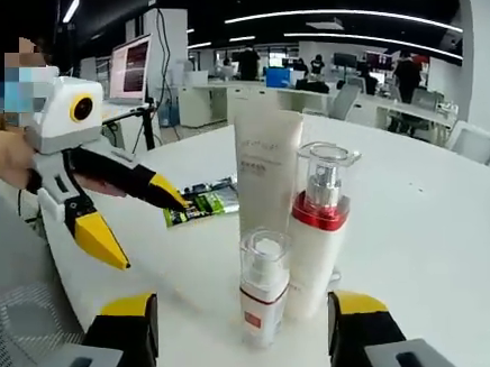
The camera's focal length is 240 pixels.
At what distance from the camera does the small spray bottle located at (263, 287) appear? Approx. 14.2 centimeters
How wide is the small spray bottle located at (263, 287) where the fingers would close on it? Approx. 3.3 centimeters
